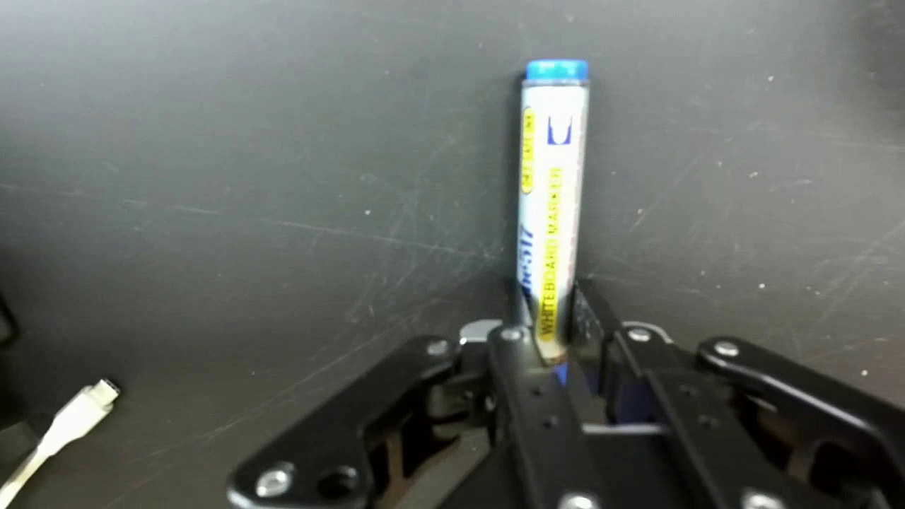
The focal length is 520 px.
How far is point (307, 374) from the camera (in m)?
0.188
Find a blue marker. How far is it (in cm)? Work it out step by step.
Location: (553, 198)
Edge pixels: (518, 208), (579, 212)
Size in pixels = √((579 - 518)² + (212 - 208)²) = 61 px
Actual size ≈ 1.8 cm
Distance = focal length × actual size / size in pixels = 520 × 1.8 / 61 = 15.3 cm
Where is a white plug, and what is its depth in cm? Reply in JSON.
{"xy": [76, 418], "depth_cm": 18.1}
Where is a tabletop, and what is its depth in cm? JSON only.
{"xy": [283, 141], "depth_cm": 16.3}
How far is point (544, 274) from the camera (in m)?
0.159
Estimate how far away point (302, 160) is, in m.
0.164
